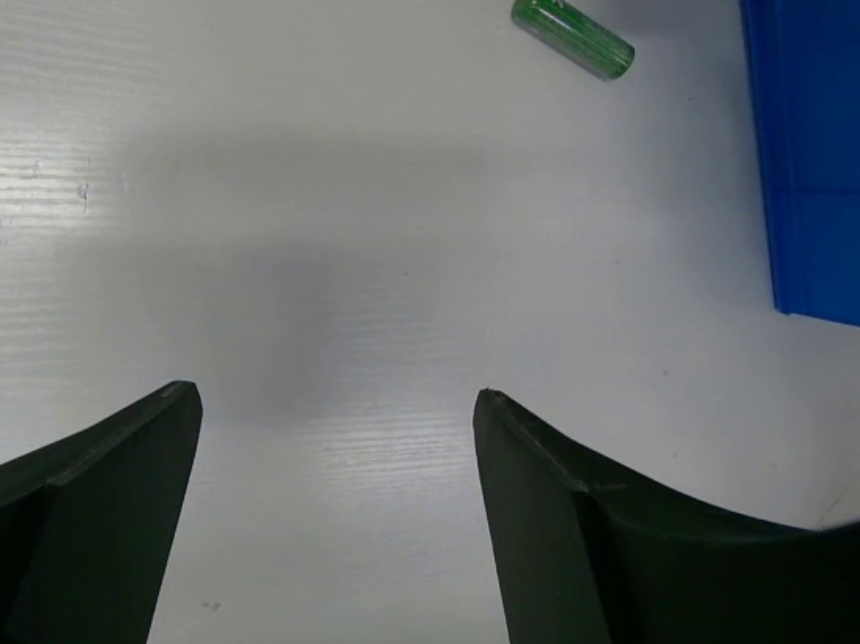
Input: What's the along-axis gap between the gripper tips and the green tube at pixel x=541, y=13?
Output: That'd be 23cm.
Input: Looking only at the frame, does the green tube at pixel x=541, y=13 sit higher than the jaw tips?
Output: Yes.
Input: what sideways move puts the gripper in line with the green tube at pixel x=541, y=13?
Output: 9cm to the right, approximately.
